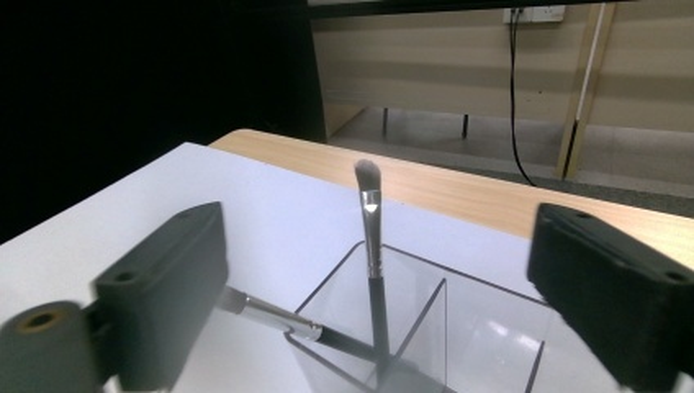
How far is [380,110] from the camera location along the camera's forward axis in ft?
7.18

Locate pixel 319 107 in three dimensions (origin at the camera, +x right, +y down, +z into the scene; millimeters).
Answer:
(-100, -337, 1354)

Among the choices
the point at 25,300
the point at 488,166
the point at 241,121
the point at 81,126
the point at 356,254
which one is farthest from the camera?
the point at 488,166

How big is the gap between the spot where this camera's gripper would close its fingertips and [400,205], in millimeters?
241

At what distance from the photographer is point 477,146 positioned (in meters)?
1.69

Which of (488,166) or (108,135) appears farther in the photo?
(488,166)

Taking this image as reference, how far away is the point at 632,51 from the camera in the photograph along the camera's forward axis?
3.449 feet

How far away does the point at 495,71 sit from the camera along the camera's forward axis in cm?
126.9

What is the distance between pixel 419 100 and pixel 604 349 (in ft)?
4.96

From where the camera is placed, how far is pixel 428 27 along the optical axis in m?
1.31

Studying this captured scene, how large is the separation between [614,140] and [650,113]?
463 mm

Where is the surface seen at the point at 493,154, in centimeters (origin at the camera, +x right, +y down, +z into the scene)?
(66.7, -18.6, 160.9)

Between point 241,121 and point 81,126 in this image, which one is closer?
point 81,126

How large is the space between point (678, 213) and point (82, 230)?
62.95 inches

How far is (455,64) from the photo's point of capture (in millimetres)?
1331

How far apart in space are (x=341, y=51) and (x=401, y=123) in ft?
1.98

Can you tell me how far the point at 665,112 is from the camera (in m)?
1.09

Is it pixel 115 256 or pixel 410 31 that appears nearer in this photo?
pixel 115 256

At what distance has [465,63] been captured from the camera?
4.297 feet

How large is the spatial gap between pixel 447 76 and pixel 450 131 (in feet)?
1.67

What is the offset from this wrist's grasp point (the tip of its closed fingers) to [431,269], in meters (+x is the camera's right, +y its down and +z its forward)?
(0.028, 0.025, 0.041)

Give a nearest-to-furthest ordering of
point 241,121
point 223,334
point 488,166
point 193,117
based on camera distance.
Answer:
point 223,334
point 193,117
point 241,121
point 488,166

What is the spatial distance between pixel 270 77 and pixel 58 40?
63.9cm

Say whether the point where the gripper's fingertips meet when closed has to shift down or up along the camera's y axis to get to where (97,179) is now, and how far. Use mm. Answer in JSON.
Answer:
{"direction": "up", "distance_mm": 48}

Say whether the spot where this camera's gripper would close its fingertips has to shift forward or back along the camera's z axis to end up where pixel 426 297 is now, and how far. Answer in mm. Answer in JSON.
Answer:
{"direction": "forward", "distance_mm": 49}

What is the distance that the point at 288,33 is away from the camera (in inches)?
47.15

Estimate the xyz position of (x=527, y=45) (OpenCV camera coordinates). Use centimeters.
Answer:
(60.3, -50.1, 117.3)
